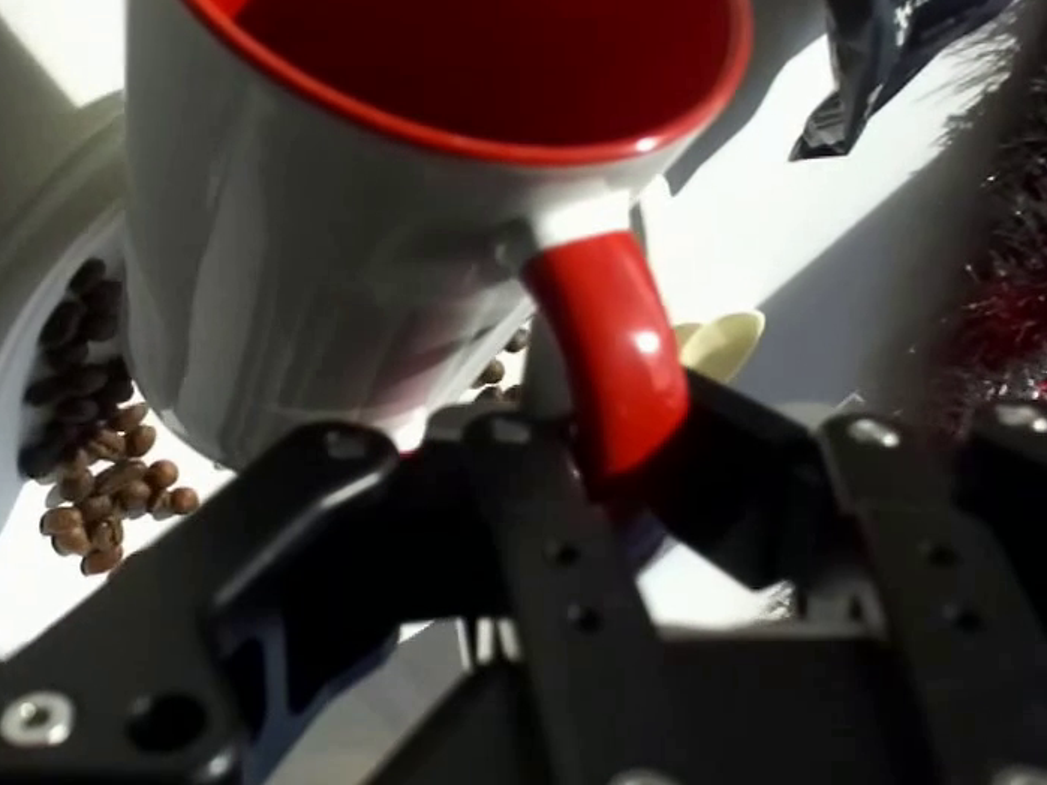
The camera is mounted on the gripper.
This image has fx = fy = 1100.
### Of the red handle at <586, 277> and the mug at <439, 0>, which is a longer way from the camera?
The mug.

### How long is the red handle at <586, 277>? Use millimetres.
About 27 mm.

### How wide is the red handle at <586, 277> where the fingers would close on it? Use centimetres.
About 1.3 cm.

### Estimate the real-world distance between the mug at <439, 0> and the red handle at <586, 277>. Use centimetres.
About 6.9 cm.

